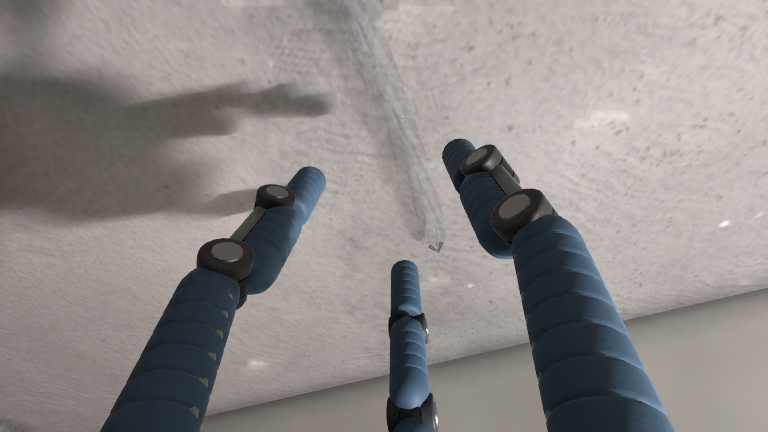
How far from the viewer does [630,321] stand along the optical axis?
0.422 metres

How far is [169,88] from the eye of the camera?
27.4 cm

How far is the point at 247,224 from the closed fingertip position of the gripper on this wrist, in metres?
0.072

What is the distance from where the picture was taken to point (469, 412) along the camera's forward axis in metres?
0.412

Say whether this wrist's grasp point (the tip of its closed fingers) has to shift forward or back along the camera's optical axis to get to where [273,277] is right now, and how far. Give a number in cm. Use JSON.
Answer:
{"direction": "back", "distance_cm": 6.3}

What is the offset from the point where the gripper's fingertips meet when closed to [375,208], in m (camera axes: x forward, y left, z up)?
(0.169, 0.012, 0.008)

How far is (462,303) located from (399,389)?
0.990 ft

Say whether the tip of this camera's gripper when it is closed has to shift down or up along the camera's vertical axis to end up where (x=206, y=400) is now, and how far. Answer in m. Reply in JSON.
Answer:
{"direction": "down", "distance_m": 0.037}

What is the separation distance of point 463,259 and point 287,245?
28.6 centimetres

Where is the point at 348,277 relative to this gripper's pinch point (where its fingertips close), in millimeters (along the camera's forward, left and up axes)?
(222, 44, -71)

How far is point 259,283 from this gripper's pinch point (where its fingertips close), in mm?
81

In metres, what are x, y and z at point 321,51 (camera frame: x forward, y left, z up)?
(0.257, 0.048, 0.126)

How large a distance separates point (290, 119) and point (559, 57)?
0.220 m

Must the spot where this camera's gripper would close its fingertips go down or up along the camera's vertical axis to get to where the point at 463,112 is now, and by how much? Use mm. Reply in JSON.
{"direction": "up", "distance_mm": 87}

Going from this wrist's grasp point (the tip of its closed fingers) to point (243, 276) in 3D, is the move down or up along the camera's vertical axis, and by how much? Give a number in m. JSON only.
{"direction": "down", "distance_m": 0.017}

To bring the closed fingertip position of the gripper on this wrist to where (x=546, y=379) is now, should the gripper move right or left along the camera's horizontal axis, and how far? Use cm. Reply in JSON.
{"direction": "right", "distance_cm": 2.2}

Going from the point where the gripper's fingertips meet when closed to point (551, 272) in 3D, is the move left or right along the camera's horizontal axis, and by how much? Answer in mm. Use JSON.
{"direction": "right", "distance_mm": 30}

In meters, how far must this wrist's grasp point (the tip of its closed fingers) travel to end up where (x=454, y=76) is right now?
0.158

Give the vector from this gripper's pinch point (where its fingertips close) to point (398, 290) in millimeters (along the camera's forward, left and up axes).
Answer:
(5, -4, -38)

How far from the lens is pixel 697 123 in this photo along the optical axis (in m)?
0.285
